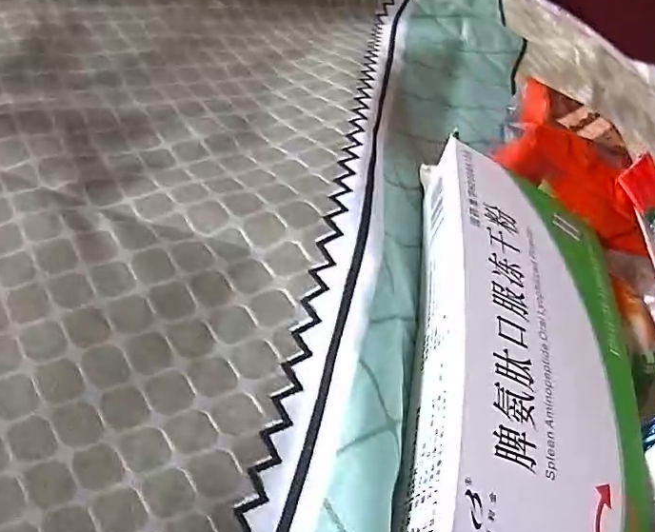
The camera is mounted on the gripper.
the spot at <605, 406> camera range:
0.168 m
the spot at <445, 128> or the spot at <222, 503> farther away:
the spot at <445, 128>
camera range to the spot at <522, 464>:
0.140 m
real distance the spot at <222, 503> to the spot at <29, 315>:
0.079 m
